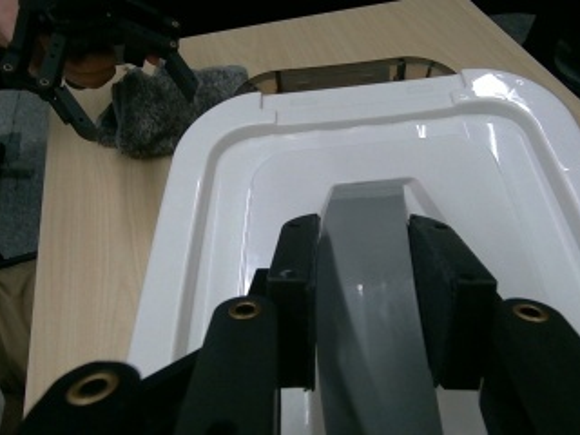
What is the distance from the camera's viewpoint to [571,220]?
0.445 feet

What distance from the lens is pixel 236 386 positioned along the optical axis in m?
0.053

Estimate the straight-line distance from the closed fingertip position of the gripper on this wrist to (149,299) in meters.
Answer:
0.070

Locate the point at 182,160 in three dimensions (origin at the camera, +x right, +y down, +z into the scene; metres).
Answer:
(-0.046, -0.025, 0.176)

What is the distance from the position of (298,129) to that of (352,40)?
0.418 m

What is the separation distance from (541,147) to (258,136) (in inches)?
4.87

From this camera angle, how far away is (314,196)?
0.550 ft

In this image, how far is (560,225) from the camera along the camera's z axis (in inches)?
5.53

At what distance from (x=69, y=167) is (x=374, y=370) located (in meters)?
0.434

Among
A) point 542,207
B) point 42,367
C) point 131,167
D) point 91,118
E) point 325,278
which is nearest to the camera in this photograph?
point 325,278

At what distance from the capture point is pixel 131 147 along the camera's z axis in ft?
1.339

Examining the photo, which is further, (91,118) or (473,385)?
(91,118)

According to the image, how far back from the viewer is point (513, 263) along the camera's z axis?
13.8cm

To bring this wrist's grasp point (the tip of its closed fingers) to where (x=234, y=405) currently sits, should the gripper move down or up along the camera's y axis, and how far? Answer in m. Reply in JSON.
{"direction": "down", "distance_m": 0.017}

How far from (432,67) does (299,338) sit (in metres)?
0.270

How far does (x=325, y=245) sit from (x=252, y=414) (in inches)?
2.03

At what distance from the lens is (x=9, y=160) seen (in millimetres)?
1401

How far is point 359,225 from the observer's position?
0.102m

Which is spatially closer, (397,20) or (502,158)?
(502,158)

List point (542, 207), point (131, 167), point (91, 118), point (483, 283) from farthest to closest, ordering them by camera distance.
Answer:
point (91, 118) → point (131, 167) → point (542, 207) → point (483, 283)

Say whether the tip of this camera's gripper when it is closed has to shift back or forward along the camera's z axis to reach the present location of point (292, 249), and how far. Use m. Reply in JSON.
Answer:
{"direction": "back", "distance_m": 0.026}

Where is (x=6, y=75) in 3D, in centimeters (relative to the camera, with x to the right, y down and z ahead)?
(-20.3, -10.3, 30.1)

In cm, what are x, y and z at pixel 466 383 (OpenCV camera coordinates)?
(3.4, 3.2, 7.3)

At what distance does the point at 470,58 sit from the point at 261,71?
275mm

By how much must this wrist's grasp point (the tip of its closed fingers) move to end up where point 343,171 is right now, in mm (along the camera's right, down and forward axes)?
(5, -27, 59)

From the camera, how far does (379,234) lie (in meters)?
0.096

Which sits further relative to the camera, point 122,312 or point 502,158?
point 122,312
